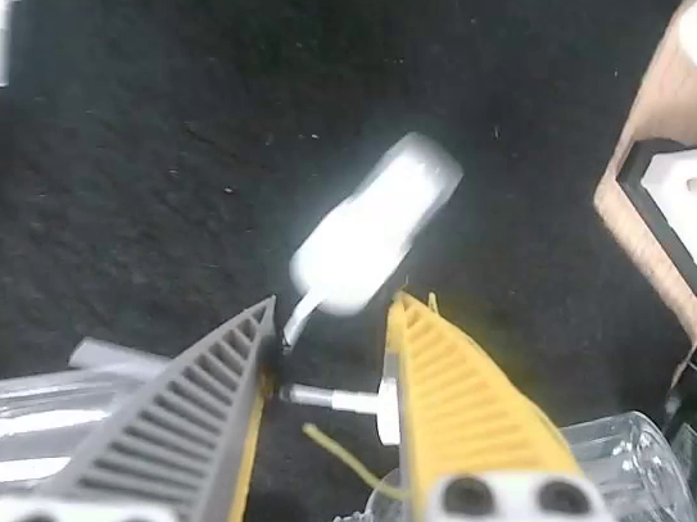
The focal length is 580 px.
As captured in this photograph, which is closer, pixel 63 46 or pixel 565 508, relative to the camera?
pixel 565 508

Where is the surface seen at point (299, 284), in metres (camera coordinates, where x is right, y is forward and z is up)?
(-0.016, 0.195, -0.008)

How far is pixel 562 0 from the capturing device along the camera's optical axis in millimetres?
168

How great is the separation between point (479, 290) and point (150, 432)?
12.7 cm

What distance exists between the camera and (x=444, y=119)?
0.18 metres

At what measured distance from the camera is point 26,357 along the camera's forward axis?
0.21m

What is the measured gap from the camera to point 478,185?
0.602 feet

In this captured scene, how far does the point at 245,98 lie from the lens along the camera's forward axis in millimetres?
181

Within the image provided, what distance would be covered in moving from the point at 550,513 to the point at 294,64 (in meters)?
0.14

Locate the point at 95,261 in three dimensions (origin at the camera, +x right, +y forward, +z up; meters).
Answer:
(-0.085, 0.198, 0.000)

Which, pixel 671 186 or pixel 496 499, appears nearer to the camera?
pixel 496 499

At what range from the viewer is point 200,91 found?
181 mm

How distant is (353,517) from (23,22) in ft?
0.66

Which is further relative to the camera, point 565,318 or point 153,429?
point 565,318

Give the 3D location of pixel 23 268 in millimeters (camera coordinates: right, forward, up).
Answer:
(-111, 201, -3)

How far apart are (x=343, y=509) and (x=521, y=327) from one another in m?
0.09

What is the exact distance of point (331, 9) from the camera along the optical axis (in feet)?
0.57

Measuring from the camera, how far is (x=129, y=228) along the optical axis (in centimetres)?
19.4

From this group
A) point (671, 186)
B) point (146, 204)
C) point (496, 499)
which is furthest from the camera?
point (146, 204)

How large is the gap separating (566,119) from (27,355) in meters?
0.20

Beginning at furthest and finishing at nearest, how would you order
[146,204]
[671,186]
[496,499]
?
[146,204] → [671,186] → [496,499]

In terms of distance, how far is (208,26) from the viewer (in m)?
0.18
